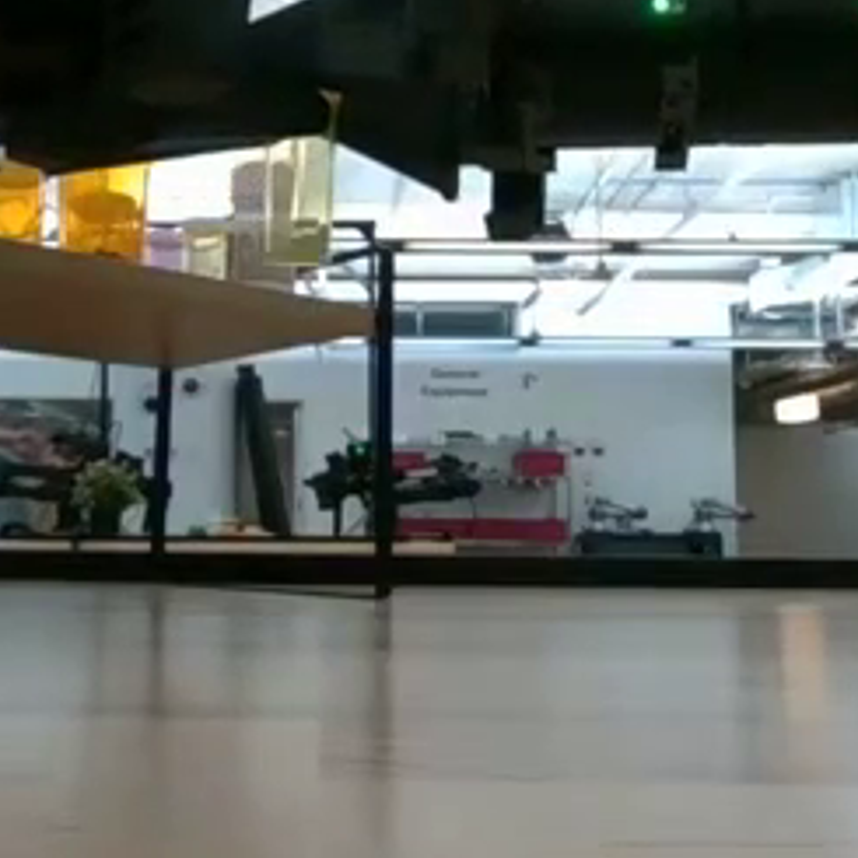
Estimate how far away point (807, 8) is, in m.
0.322
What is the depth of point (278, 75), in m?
0.351
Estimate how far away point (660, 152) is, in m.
0.363
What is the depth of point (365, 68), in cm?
34.2
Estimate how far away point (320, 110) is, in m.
0.369
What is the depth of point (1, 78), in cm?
30.3
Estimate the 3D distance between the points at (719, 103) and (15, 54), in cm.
20.1
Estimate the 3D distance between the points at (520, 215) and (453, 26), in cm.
12.5
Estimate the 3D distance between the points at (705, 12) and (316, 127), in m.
0.121
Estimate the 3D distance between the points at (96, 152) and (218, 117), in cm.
10.1
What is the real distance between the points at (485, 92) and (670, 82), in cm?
7.2
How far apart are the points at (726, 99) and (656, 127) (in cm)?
2.2
